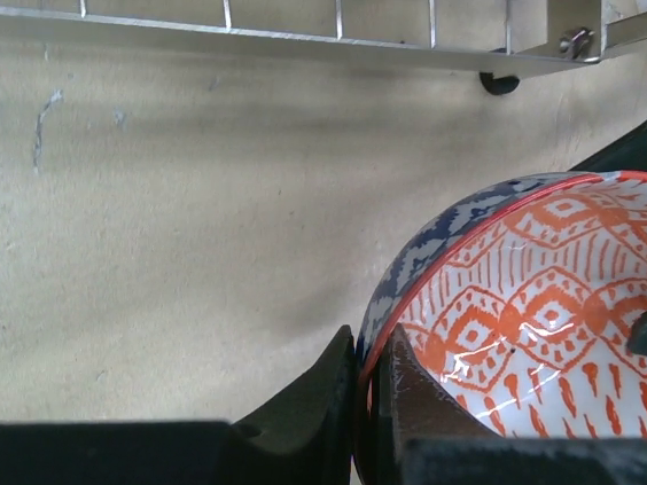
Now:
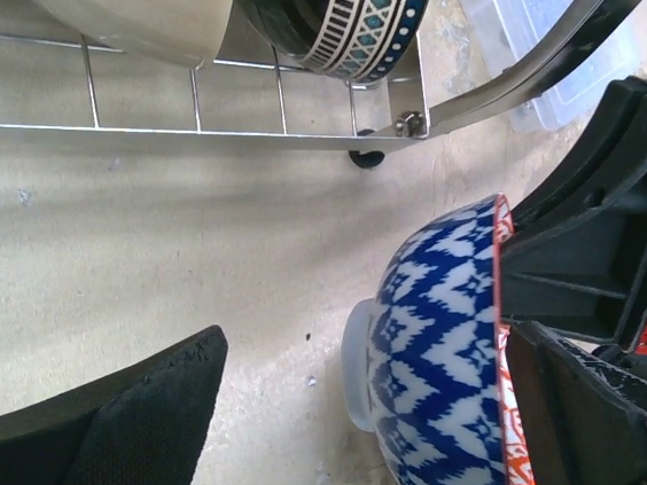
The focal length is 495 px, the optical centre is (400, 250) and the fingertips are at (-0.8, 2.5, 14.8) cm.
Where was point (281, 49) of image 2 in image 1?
out of view
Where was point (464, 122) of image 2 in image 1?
[633, 48]
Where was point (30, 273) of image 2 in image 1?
[125, 206]
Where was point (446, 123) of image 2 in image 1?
[625, 45]
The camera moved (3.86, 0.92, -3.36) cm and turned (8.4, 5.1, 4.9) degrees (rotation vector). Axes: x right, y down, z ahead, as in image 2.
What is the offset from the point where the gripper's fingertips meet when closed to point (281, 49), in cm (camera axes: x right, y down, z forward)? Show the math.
Same point in image 1: out of view, so can't triangulate
Depth by eye ≈ 20.4 cm
Right of the camera = (x - centre x) * depth / focal length = (281 - 400) * 20.4 / 495 = -4.9 cm
Down from the camera = (y - centre y) * depth / focal length = (49 - 250) * 20.4 / 495 = -8.3 cm
Offset = (right, down, depth) - fingertips = (-4.9, -8.3, 20.4) - (-0.8, 2.5, 14.8) = (-4.1, -10.8, 5.6) cm
If I closed now, would that point be between the fingertips? no
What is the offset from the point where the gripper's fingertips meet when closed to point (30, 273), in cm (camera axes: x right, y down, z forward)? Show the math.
Same point in image 1: (125, 206)
Lens distortion: too large to triangulate
Depth by eye ≈ 21.0 cm
Right of the camera ≈ -16.0 cm
Down from the camera ≈ 1.0 cm
Offset = (right, down, depth) - fingertips = (-16.0, 1.0, 21.0) - (-0.8, 2.5, 14.8) = (-15.2, -1.5, 6.2) cm
If I closed now, would that point be between the fingertips? no
